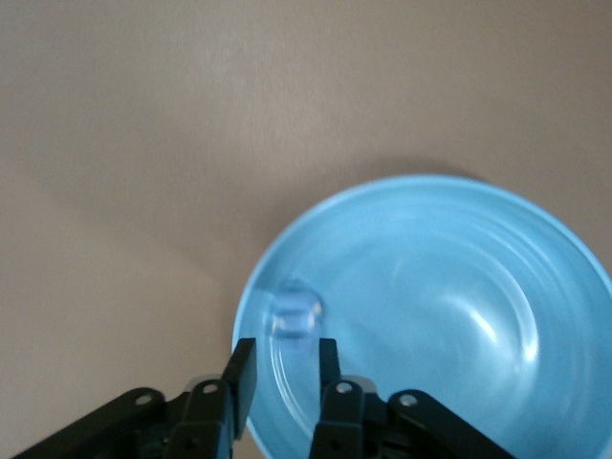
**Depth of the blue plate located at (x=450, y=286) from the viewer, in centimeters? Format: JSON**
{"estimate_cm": 20.5}

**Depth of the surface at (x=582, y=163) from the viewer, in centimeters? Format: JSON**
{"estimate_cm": 19.4}

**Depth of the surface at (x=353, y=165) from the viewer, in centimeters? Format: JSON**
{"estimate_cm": 20.9}

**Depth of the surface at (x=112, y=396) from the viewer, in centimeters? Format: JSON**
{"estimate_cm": 24.7}

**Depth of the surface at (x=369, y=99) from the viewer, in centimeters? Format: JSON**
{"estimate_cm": 20.3}

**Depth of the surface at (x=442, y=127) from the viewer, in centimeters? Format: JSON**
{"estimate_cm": 20.0}

